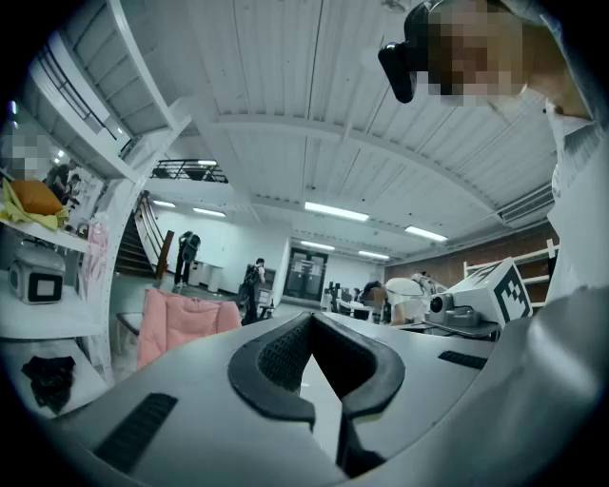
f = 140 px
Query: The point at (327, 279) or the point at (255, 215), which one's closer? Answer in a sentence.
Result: Out of the point at (255, 215) and the point at (327, 279), closest to the camera is the point at (255, 215).
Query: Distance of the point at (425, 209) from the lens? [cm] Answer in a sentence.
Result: From the viewpoint of this photo, the point at (425, 209) is 246 centimeters away.
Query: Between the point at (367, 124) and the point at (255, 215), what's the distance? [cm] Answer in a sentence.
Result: Taking depth into account, the point at (367, 124) and the point at (255, 215) are 344 centimeters apart.
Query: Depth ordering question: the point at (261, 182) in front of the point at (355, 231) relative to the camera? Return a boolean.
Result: true
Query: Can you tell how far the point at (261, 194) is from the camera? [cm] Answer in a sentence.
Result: The point at (261, 194) has a depth from the camera of 319 centimeters.
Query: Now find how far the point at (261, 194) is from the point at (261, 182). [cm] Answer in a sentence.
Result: From the point at (261, 182) to the point at (261, 194) it is 48 centimeters.
